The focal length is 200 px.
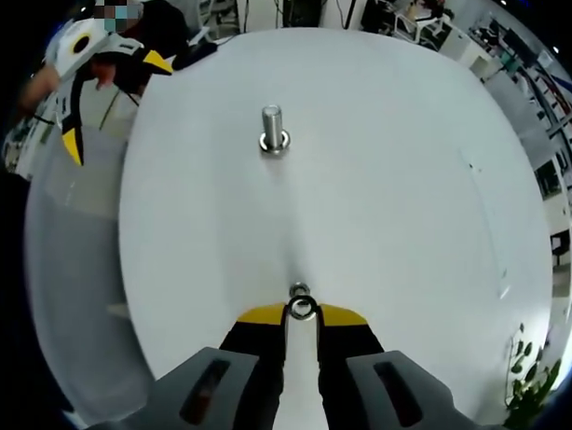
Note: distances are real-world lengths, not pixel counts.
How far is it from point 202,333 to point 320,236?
17.2 centimetres

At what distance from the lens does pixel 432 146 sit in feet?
0.793

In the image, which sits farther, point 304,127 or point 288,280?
point 304,127

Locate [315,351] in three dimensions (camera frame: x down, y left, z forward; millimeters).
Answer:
(144, -30, 172)

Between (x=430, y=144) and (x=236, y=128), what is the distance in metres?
0.302

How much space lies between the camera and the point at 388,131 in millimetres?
245

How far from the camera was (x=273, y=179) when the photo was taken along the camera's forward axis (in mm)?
224

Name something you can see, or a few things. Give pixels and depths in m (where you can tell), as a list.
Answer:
- large upright bolt (271, 129): 0.188 m
- small washer (302, 308)

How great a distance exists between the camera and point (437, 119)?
26.1cm

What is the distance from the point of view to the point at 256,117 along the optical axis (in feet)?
0.820

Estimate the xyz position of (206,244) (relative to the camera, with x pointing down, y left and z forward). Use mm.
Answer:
(32, 88, 204)

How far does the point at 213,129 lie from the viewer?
24.6cm

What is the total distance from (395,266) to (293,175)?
0.158m

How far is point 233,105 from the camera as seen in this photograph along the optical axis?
25.8 centimetres

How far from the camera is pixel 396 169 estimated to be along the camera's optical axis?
0.748 ft

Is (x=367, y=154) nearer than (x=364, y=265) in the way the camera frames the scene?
No

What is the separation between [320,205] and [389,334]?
17.3 cm
